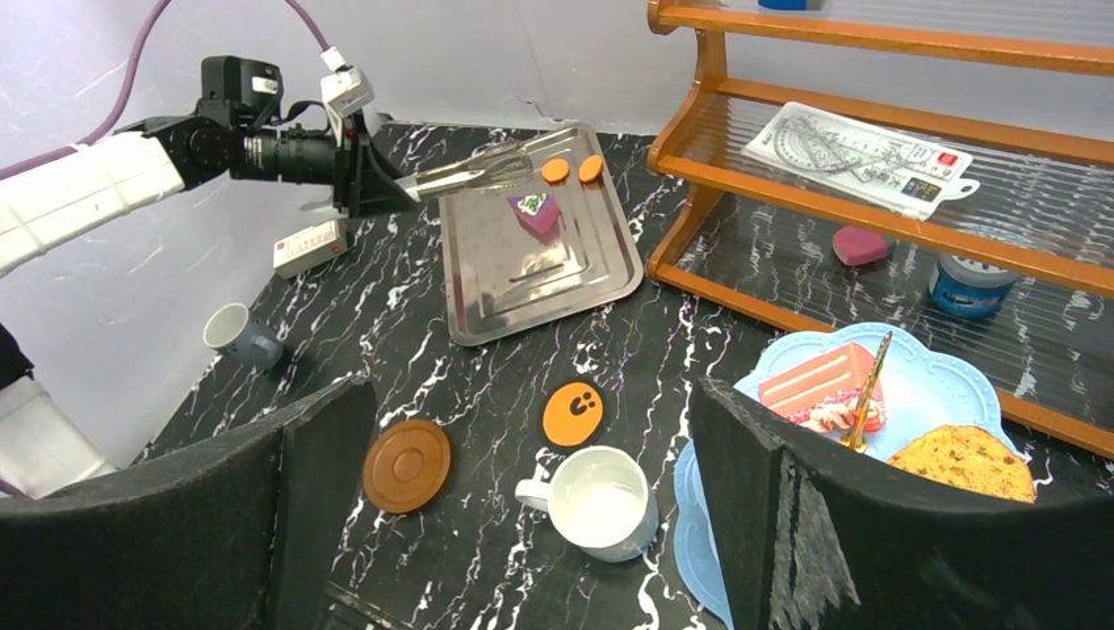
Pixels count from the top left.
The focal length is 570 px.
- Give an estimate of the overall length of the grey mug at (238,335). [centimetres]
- approximately 10.1 cm
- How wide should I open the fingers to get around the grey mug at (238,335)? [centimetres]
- approximately 6.2 cm
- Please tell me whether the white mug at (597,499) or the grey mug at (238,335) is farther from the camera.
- the grey mug
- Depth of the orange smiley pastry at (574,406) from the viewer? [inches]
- approximately 25.0 in
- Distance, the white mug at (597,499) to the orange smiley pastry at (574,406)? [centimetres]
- approximately 12.5 cm
